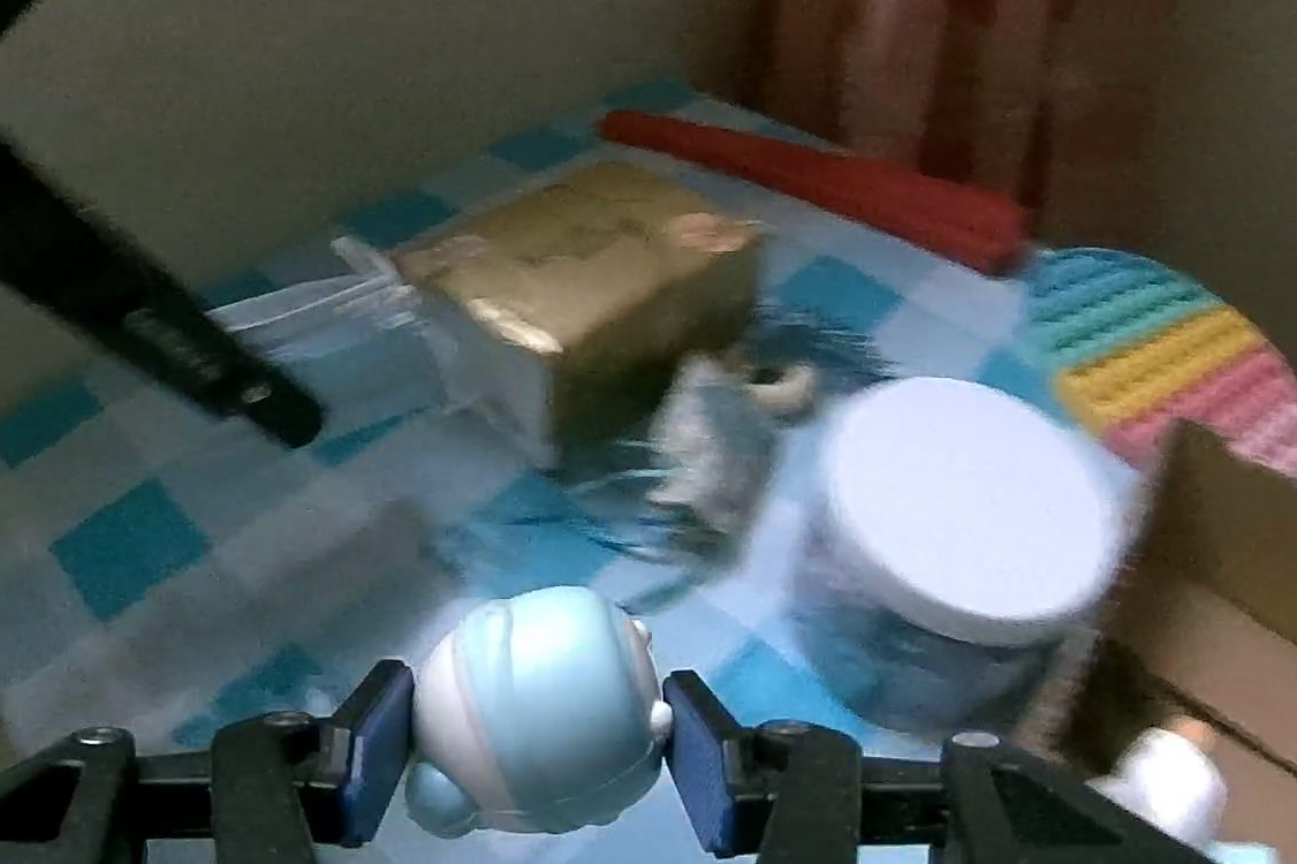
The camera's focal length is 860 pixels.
Prompt: Not the length, the width: how wide is the pale blue soft toy located at x=540, y=713?
[A] 3.9 centimeters
[B] 0.8 centimeters
[C] 2.3 centimeters
[D] 1.4 centimeters
Response: [A]

